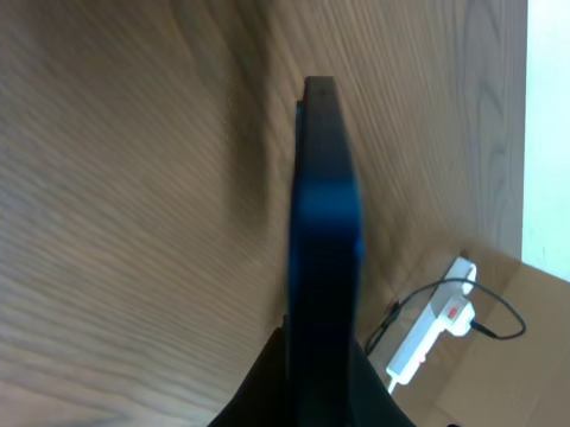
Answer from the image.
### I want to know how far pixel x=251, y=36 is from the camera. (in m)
The camera is 0.209 m from pixel x=251, y=36.

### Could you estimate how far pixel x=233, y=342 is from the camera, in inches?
Around 11.7 in.

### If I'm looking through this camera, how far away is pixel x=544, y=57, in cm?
It's roughly 44.5 cm from the lens.

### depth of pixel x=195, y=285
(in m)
Approximately 0.251 m.

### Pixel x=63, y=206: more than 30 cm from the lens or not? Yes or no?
no

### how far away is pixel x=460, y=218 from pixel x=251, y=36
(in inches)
They're about 16.6 in apart.

